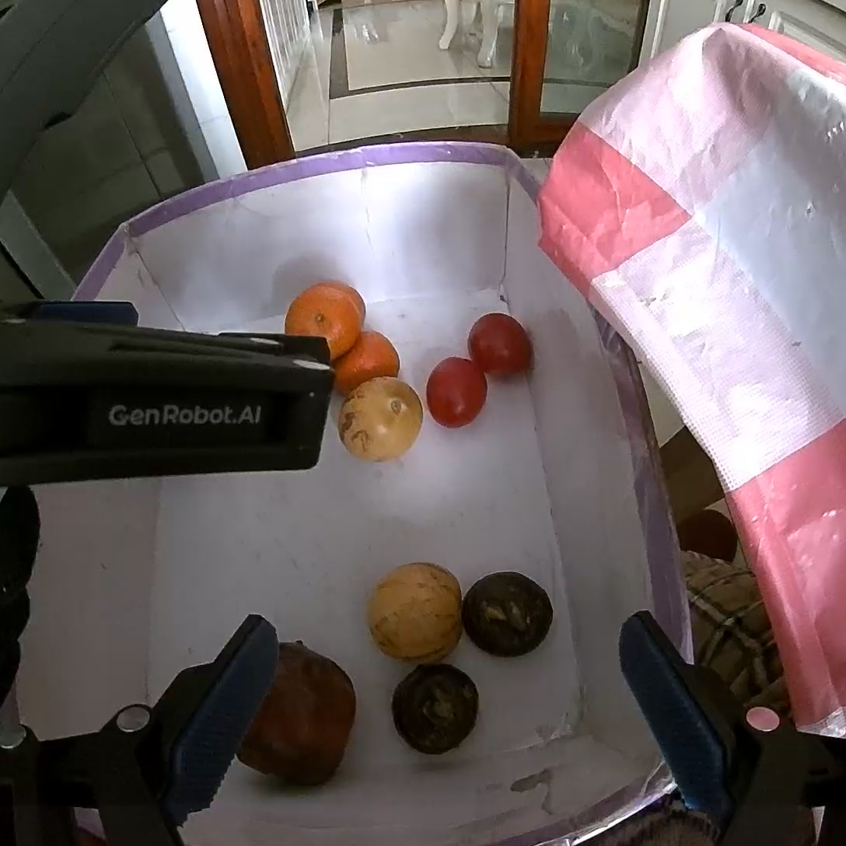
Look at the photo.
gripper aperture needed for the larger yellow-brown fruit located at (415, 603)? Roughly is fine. 42 mm
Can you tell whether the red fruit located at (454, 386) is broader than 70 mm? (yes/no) no
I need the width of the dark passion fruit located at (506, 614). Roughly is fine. 41 mm
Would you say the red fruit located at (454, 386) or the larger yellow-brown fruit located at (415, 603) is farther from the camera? the red fruit
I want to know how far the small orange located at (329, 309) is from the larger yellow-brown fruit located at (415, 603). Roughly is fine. 156 mm
